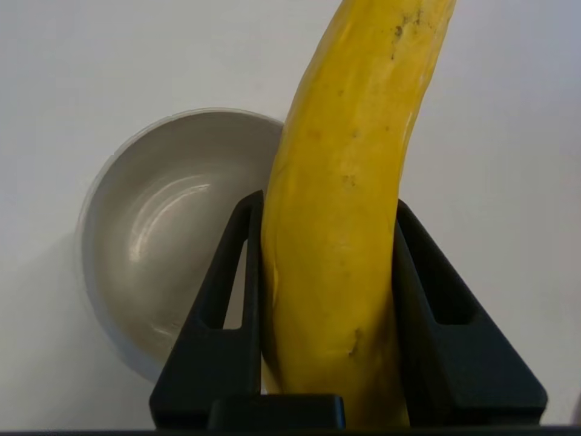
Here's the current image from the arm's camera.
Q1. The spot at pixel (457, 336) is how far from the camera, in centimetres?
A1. about 7.3 cm

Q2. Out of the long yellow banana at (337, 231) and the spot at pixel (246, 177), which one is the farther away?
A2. the spot at pixel (246, 177)

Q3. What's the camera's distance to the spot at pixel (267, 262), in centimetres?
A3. about 8.8 cm

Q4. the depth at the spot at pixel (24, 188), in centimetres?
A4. about 18.4 cm

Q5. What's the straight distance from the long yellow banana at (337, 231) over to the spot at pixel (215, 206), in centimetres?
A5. about 14.0 cm

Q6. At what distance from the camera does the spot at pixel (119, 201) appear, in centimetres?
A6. about 17.9 cm

